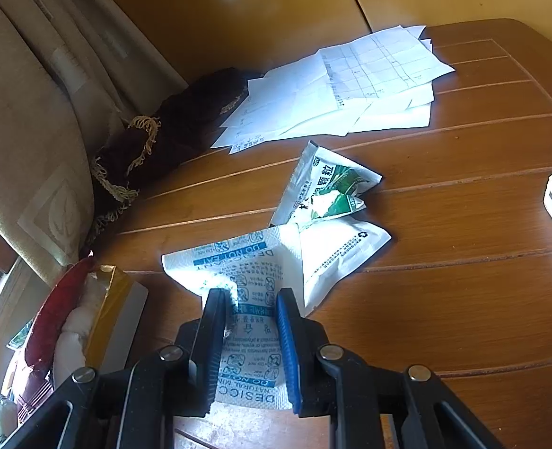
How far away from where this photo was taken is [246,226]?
0.255m

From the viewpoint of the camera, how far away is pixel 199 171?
375 millimetres

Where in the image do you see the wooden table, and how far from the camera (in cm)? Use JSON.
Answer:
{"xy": [465, 328], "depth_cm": 12.1}

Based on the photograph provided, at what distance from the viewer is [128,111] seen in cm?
50.5

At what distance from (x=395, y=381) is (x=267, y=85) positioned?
1.555ft

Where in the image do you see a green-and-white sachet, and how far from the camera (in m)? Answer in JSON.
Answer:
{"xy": [328, 186], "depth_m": 0.201}

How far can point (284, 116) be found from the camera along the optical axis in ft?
1.152

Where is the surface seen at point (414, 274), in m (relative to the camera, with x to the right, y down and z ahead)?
(0.082, 0.029, 0.156)

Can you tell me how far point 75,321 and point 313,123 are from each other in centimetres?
30.3

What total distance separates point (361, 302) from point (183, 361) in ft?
0.380

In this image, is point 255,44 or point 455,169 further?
point 255,44

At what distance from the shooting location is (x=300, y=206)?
205mm

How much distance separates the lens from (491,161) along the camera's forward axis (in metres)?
0.169

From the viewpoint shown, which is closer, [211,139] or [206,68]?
[211,139]

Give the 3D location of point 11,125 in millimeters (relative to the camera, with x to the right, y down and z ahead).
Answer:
(-361, -138, 258)

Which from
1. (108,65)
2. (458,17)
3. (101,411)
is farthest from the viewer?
(108,65)

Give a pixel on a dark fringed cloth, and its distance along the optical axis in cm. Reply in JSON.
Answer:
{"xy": [167, 139], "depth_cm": 42.8}

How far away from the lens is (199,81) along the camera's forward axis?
0.532 m

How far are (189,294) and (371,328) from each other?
151mm

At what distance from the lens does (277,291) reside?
125 millimetres

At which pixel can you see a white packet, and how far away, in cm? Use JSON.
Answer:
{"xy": [342, 252], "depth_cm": 17.6}
